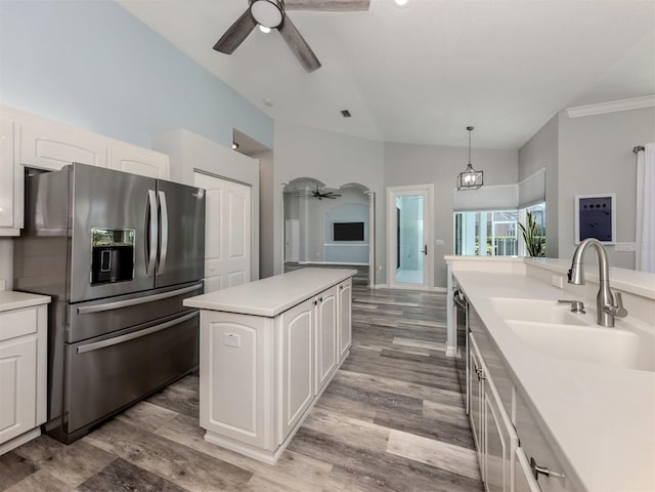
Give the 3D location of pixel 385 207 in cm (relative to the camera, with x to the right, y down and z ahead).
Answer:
(132, -88, 649)

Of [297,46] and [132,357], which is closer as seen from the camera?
[132,357]

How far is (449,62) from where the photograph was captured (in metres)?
2.96

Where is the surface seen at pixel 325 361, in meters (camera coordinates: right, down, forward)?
(-0.01, 0.89, 2.19)

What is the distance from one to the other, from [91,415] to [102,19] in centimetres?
326

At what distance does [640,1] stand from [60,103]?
4516 millimetres

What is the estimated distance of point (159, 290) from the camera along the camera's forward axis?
2166 millimetres

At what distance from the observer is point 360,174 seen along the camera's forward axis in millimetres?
6367

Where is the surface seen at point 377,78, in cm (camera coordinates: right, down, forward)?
(61, -205, 348)

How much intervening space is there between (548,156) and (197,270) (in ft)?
16.7

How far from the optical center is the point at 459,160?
5957 millimetres

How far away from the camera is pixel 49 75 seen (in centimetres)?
221

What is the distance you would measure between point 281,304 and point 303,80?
3.50 meters

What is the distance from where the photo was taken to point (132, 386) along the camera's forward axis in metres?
1.96

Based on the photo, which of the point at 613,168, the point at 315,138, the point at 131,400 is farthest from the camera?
the point at 315,138

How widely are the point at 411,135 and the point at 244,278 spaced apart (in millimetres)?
4263

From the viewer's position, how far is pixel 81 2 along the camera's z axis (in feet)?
7.90

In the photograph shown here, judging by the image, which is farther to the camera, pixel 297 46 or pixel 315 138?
pixel 315 138

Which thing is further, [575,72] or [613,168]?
[613,168]

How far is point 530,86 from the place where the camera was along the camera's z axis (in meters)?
3.31

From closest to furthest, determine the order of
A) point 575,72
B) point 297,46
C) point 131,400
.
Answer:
point 131,400
point 297,46
point 575,72

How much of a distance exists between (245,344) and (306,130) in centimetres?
509

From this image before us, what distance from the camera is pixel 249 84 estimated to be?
4125mm
